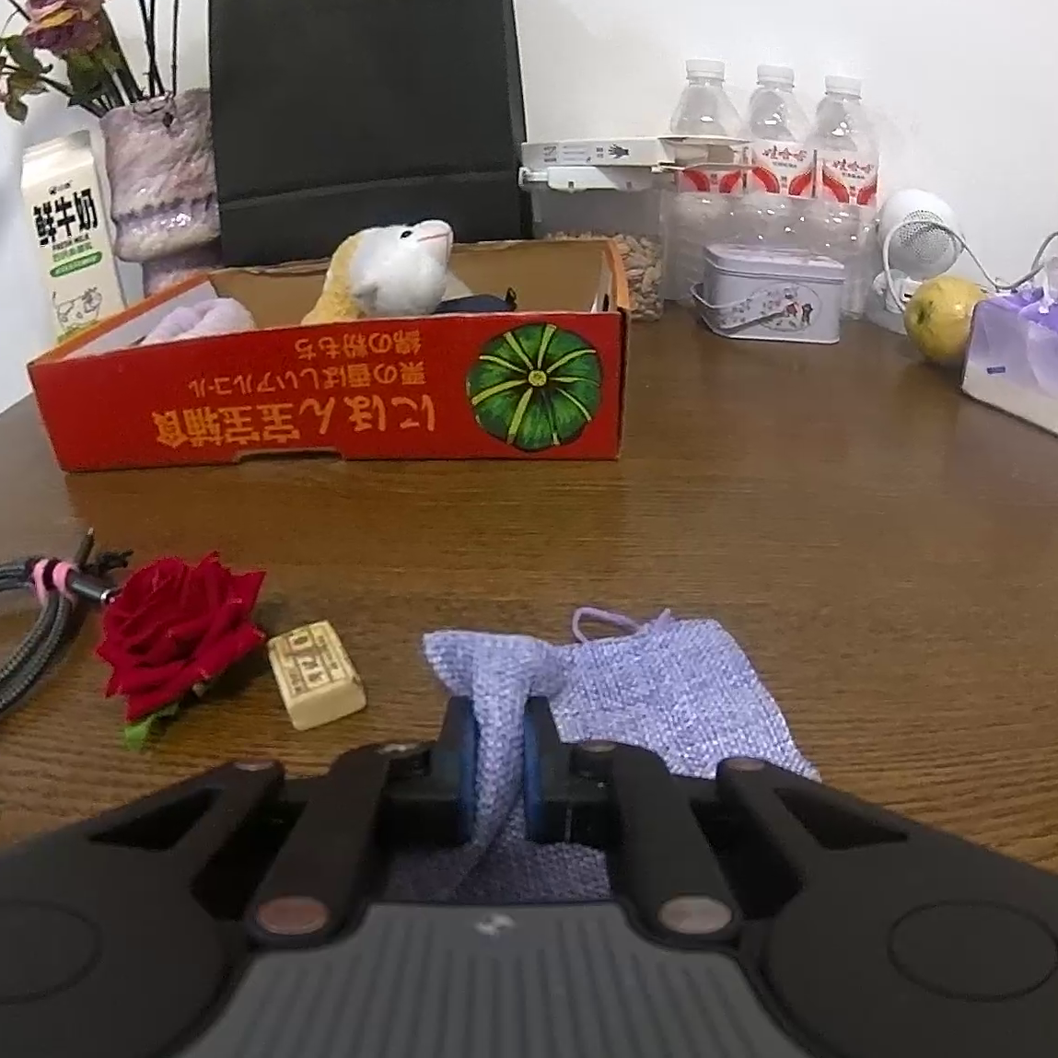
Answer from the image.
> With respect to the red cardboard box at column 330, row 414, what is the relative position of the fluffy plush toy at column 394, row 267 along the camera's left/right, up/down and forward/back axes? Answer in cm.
right 2.6 centimeters, up 8.1 centimeters, forward 1.5 centimeters
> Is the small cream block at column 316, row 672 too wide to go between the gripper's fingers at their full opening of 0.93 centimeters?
yes
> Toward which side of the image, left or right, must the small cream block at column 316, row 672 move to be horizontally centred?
right
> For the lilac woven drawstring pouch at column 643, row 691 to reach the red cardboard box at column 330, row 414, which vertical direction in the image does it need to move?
up
